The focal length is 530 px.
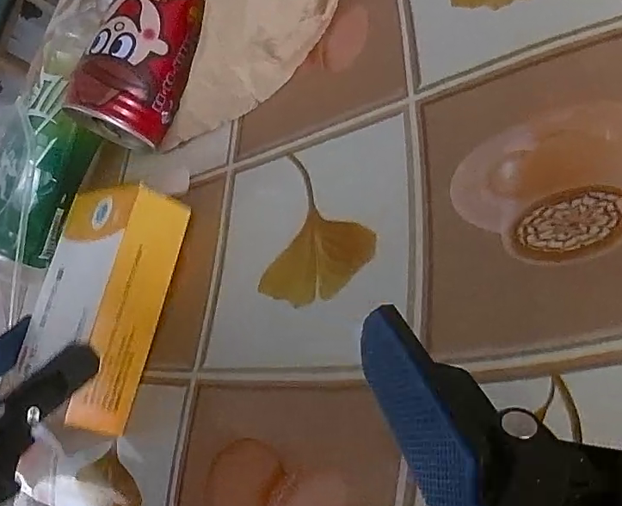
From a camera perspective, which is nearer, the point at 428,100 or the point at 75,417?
the point at 428,100

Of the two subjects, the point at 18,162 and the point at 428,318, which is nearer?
the point at 428,318

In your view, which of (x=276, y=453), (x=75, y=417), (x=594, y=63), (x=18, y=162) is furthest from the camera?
(x=18, y=162)

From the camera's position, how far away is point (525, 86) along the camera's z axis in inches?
6.63

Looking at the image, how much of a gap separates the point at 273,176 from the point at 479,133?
9.5 centimetres

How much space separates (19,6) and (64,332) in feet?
4.678

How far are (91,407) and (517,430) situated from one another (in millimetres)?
195

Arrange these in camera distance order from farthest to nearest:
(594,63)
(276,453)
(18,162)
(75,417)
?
1. (18,162)
2. (75,417)
3. (276,453)
4. (594,63)

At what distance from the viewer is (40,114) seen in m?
0.287

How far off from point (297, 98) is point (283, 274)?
0.086 meters

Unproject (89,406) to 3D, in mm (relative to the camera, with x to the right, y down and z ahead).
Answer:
(-96, 73, 219)

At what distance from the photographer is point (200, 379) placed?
212mm

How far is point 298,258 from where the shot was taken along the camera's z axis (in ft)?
0.674

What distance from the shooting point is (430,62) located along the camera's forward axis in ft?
0.647

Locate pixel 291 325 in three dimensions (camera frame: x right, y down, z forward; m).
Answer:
(-0.007, 0.027, 0.196)

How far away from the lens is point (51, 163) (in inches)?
11.66

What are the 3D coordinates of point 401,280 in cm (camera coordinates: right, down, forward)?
(3.0, 0.9, 17.5)

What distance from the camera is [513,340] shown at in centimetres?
14.6

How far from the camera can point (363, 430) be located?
0.535 feet

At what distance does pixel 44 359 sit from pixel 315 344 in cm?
13.9

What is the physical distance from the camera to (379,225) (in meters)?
0.188

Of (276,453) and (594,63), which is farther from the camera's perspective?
(276,453)

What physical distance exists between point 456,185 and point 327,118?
7.3 cm
